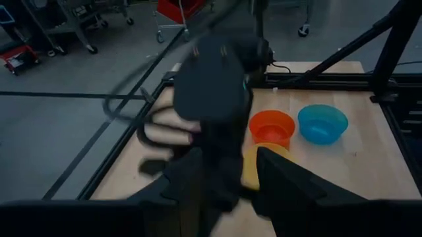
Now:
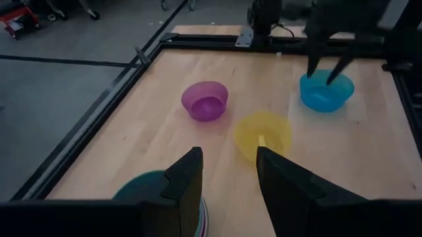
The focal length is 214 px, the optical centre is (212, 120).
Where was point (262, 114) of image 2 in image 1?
hidden
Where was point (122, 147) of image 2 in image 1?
[132, 186]
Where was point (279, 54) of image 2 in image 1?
[275, 89]
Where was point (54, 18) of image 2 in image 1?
[53, 53]
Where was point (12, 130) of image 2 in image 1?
[9, 167]
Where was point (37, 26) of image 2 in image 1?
[36, 61]
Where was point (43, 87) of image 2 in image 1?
[41, 121]
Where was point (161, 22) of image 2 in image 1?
[157, 54]
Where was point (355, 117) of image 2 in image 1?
[352, 148]
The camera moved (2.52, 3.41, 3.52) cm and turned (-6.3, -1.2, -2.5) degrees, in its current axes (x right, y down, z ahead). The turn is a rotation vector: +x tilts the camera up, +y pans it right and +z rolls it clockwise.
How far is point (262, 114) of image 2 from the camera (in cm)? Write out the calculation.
In image 1: hidden, so can't triangulate
Depth by eye ≈ 52.1 cm
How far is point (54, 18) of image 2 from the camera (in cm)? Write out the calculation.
In image 1: (53, 53)
Lens distortion: small
Without the rotation = (53, 53) rotated by (6.3, 1.2, 2.5) degrees = (57, 20)
Shift in x = 57 − 54 = 3 px, too small to triangulate
Depth by eye ≈ 329.0 cm
